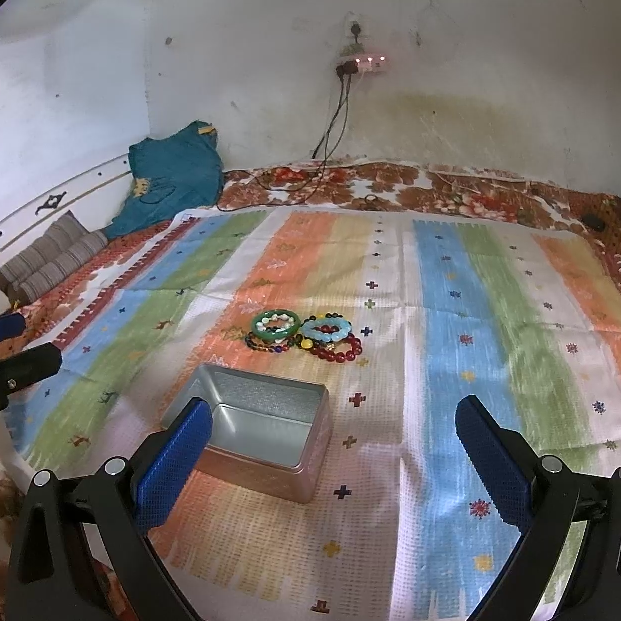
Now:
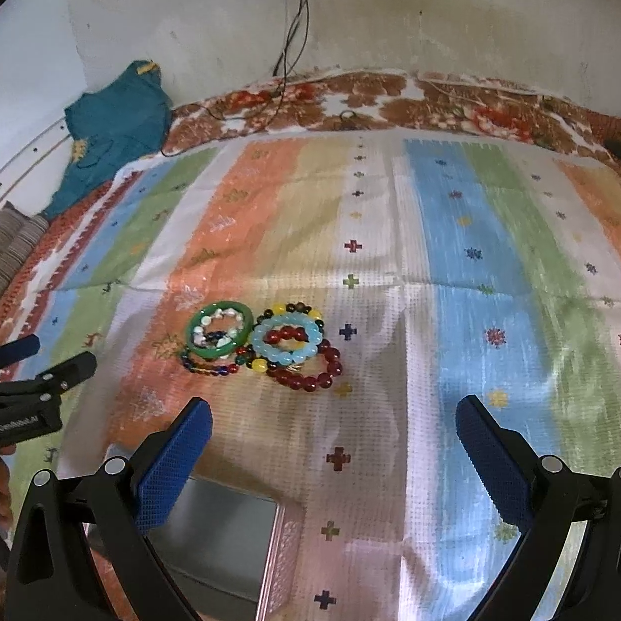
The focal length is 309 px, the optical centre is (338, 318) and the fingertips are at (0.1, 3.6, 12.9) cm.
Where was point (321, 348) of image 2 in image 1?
[348, 338]
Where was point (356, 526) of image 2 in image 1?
[368, 436]
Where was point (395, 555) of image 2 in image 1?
[396, 456]
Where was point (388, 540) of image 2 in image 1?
[391, 443]
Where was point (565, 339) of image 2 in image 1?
[519, 344]
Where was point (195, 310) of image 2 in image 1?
[256, 314]
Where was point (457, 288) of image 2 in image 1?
[441, 311]
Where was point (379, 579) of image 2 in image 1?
[385, 472]
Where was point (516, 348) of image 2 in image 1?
[481, 347]
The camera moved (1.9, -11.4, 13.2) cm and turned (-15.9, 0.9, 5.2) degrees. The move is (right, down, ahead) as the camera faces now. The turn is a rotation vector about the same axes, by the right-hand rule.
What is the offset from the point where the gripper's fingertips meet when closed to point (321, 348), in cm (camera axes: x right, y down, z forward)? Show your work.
Same point in image 1: (348, 338)
Lens distortion: small
With the camera's turn undone = (348, 338) rotated by (15.9, -0.9, -5.2) degrees = (341, 251)
Shift in y = 251 − 348 = -97 px
Pixels from centre = 251 − 318 = -67 px
Depth = (focal length × move down − pixels from centre × move ahead) ÷ shift = (309 × (-11.4) − (-67) × 13.2) ÷ (-97) = (-3522.6 − (-884.4)) ÷ (-97) = -2638.2 ÷ (-97) = 27.2 cm
Right of the camera = (x − centre x) × depth ÷ focal length = (321 − 338) × 27.2 ÷ 309 = -1.5 cm
Down from the camera = (y − centre y) × depth ÷ focal length = (348 − 318) × 27.2 ÷ 309 = 2.6 cm
Offset = (right, down, depth) − fingertips = (-1.5, 2.6, 27.2) − (0.1, 3.6, 12.9) = (-1.6, -1.0, 14.3) cm
Between the fingers? no
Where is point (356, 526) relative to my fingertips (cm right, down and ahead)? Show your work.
Same point in image 1: (368, 436)
Lens distortion: too large to triangulate
Depth by eye ≈ 18.1 cm
Right of the camera ≈ 1.2 cm
Down from the camera ≈ 14.7 cm
Offset = (right, down, depth) − fingertips = (1.2, 14.7, 18.1) − (0.1, 3.6, 12.9) = (1.1, 11.1, 5.2) cm
Between the fingers? no
